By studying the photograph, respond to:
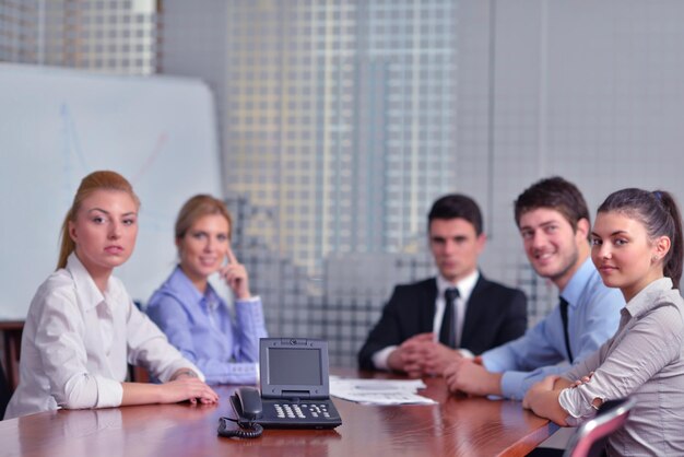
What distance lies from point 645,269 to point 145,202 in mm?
3087

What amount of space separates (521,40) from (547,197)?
2.16 m

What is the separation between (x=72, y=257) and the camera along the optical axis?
9.55 ft

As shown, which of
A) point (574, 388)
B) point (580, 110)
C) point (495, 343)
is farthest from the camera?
point (580, 110)

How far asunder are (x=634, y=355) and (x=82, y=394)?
57.3 inches

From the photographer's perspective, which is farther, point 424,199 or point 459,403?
point 424,199

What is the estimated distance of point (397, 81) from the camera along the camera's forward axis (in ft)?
18.1

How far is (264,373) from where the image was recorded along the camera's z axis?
2.57 m

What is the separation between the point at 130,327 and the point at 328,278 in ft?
8.51

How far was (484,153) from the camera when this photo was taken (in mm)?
5434

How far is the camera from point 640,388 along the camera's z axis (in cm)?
252

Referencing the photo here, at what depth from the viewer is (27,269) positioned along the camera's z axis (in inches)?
181

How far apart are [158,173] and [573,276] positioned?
2.51 meters

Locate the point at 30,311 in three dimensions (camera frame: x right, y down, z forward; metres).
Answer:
(-0.93, 0.25, 2.84)

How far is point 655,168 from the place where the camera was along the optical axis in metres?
5.30

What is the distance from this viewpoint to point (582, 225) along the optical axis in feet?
11.6

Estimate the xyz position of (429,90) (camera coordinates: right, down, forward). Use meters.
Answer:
(0.51, -0.79, 5.47)

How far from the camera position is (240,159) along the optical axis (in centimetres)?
561

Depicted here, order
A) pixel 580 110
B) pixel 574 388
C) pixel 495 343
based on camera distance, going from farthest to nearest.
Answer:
pixel 580 110, pixel 495 343, pixel 574 388

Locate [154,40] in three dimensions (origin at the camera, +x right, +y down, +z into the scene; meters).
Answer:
(-1.11, -1.11, 5.64)

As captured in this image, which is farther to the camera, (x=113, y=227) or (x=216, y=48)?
(x=216, y=48)

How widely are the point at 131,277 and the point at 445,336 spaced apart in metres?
1.69

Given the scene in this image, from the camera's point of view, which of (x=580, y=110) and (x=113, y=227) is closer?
(x=113, y=227)
